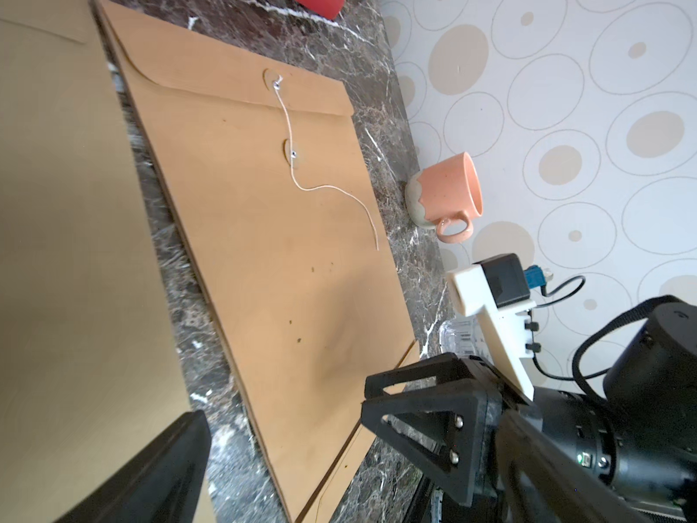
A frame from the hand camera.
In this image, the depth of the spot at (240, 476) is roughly 17.3 centimeters.
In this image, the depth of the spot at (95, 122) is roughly 13.9 centimeters.
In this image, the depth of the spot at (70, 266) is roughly 12.6 centimeters.
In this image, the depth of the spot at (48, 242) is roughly 12.2 centimeters.
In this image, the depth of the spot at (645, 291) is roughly 45.1 centimeters.
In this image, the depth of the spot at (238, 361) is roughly 17.9 centimeters.
